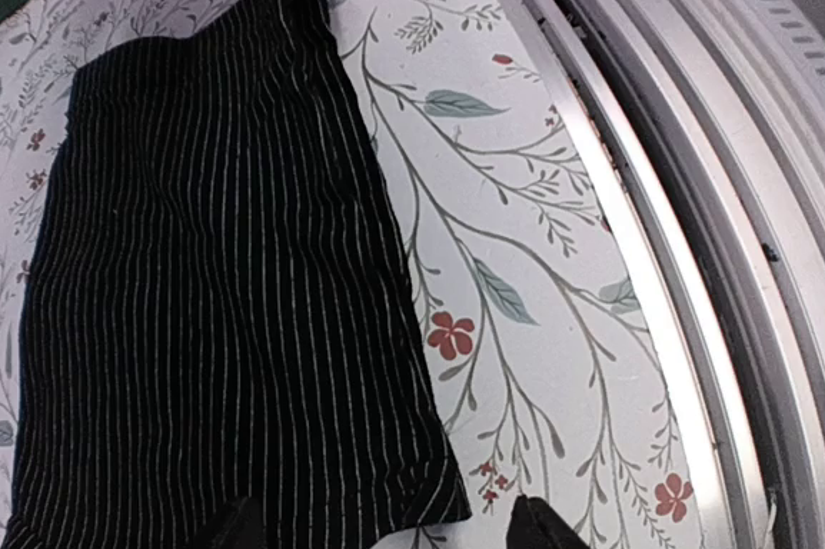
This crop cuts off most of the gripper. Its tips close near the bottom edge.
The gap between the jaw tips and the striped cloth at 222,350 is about 0.09 m.
